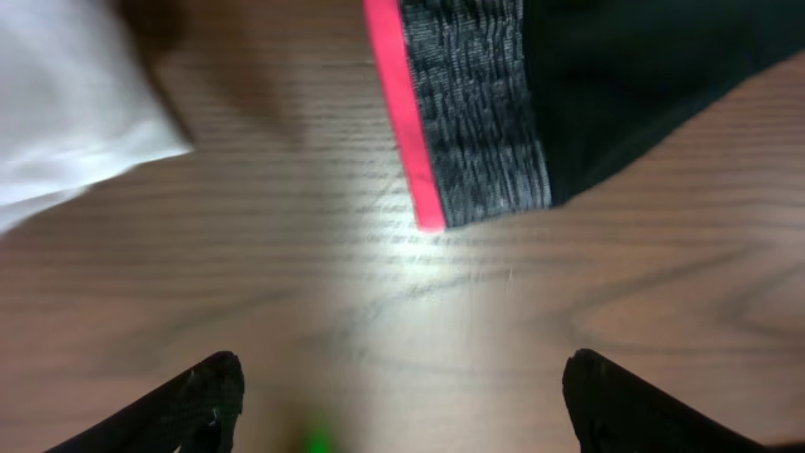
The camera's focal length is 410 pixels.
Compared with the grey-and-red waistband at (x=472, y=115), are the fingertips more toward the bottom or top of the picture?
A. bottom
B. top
A

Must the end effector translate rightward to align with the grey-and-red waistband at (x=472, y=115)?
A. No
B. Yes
B

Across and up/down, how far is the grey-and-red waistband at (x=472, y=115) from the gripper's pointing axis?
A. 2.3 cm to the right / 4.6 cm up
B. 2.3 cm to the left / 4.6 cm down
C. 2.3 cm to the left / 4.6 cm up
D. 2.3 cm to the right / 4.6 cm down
A

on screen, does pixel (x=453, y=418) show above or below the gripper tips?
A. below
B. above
A

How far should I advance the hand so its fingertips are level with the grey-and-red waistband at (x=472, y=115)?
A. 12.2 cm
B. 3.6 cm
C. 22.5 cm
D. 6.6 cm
D

